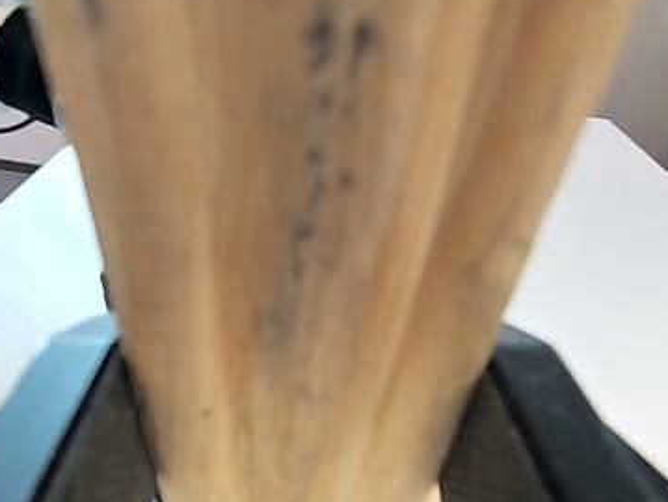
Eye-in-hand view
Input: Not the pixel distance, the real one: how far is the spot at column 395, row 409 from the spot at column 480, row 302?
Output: Just about 1.7 cm.
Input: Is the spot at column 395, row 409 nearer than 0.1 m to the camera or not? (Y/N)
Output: Y
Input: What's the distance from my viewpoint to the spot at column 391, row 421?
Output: Looks like 7.1 cm.
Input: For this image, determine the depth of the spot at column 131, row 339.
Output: The spot at column 131, row 339 sits about 6.5 cm away.
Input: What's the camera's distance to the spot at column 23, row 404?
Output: About 6.0 cm.
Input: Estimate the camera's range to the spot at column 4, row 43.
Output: That's 33.4 cm.
